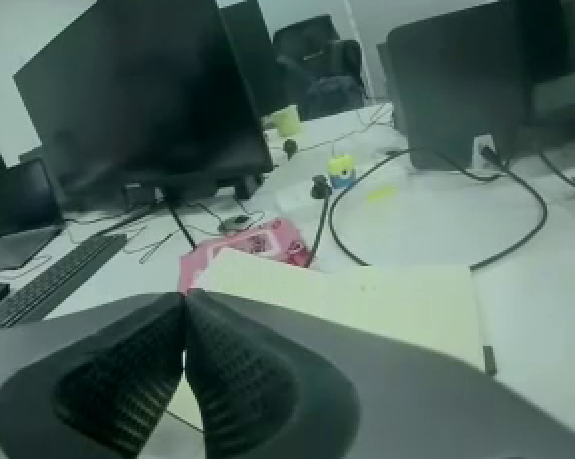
measured depth of point (315, 348)	7.9 centimetres
measured depth of point (188, 118)	44.2 centimetres
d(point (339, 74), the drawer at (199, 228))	Drawer not found
